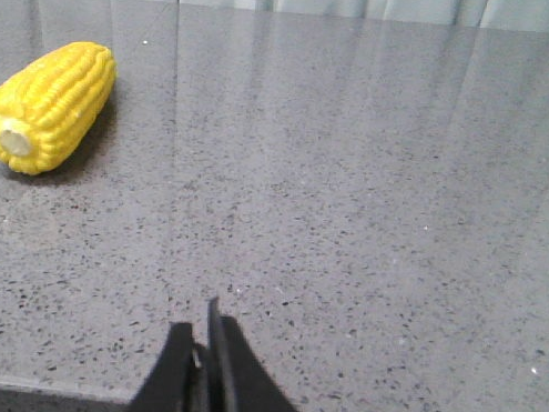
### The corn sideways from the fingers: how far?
8.6 centimetres to the left

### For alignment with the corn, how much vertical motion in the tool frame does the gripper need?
1.7 centimetres up

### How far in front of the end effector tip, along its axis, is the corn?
about 17.9 centimetres

